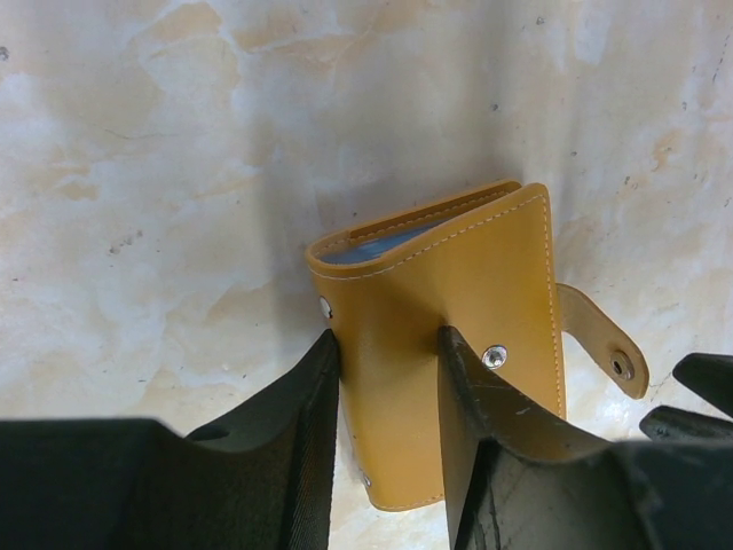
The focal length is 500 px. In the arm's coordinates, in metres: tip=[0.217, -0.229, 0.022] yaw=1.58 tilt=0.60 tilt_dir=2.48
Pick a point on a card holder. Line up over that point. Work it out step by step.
Card holder: pixel (446, 264)
Going straight down, the gripper lands at: (391, 339)
Gap right in the picture ≈ 0.011 m
Gap up in the picture ≈ 0.027 m
Picture right, in the arm's axes = (cos(yaw), sin(yaw)) = (cos(1.58), sin(1.58)) = (-0.009, 1.000)
Picture up, in the arm's axes = (-sin(yaw), cos(yaw)) = (-1.000, -0.009)
Move = gap right × picture right + gap up × picture up = 0.011 × (-0.009, 1.000) + 0.027 × (-1.000, -0.009) = (-0.027, 0.011) m
Goal = tip + move = (0.217, -0.229) + (-0.027, 0.011) = (0.190, -0.218) m
Length of the move = √((-0.027)² + 0.011²) = 0.029 m
Lined up to begin with (within 0.02 m)? 0.029 ≥ 0.02, so no
